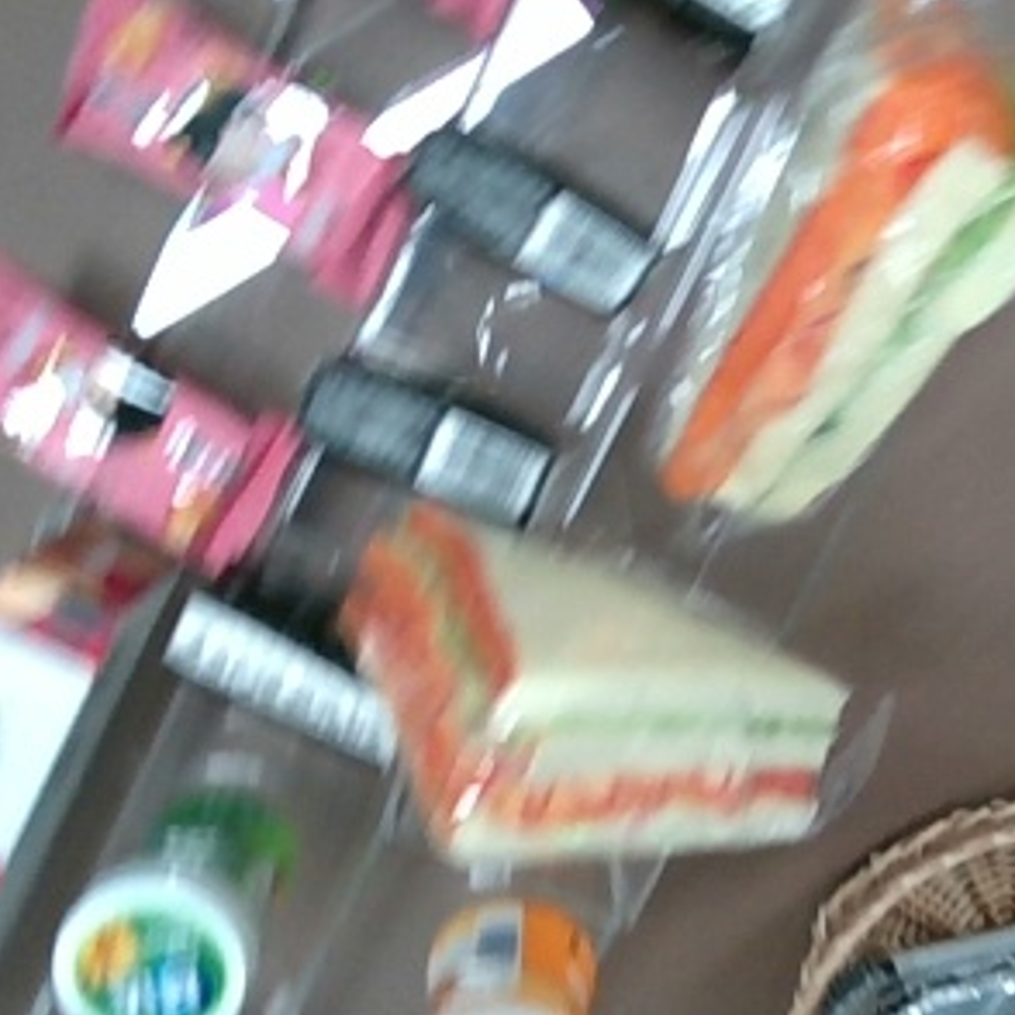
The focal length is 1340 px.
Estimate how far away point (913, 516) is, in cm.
54.6
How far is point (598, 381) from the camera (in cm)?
51.6
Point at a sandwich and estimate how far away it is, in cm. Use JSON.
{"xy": [585, 716], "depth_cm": 29.7}
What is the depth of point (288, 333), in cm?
51.0
